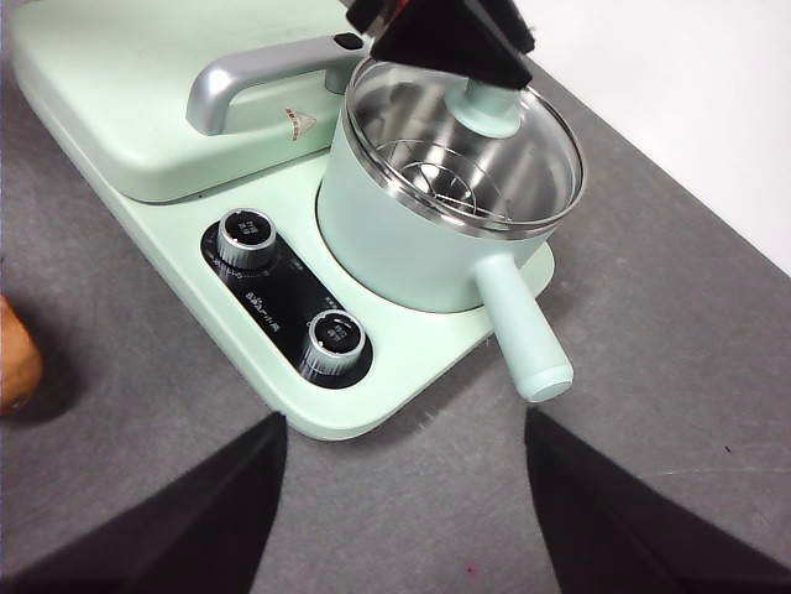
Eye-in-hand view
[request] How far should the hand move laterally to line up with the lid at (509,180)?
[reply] Right by 7.5 cm
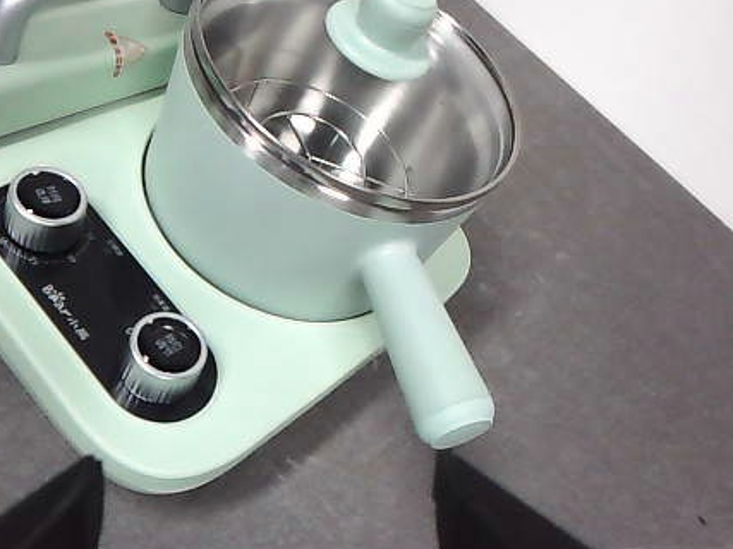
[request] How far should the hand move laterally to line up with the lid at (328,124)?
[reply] Right by 3.2 cm
